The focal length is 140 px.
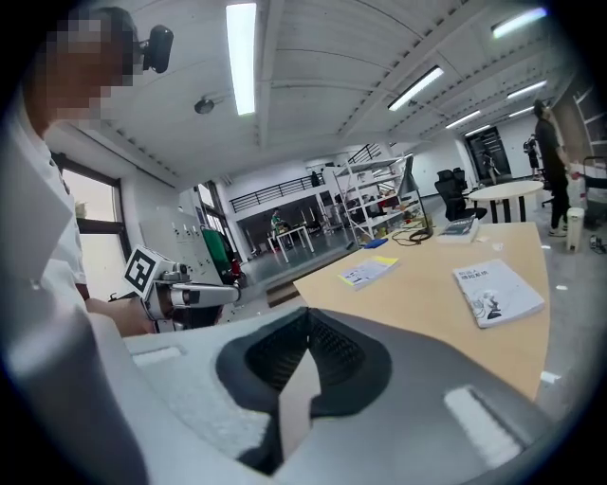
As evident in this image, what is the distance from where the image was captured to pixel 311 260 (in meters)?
3.135

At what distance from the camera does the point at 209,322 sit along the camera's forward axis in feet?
0.660

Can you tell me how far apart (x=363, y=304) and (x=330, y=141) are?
352.5 cm

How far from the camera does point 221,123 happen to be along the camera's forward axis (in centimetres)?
153.1

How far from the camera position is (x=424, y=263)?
1.649ft

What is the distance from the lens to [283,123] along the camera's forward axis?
2.110 m

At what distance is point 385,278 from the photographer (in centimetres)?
53.5

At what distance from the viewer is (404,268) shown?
0.543 meters

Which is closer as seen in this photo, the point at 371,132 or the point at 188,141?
the point at 188,141

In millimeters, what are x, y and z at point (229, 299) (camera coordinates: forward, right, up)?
(199, -119, -98)

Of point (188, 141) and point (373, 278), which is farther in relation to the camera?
point (188, 141)

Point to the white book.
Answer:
(496,292)

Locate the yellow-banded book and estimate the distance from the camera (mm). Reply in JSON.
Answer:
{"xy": [371, 271], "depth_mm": 611}

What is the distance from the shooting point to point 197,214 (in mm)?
2917

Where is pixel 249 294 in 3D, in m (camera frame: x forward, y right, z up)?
(2.614, -1.110, -1.120)

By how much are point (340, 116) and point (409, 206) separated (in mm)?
2574

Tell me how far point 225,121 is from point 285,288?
2.771 metres

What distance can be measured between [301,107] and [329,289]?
260.7cm
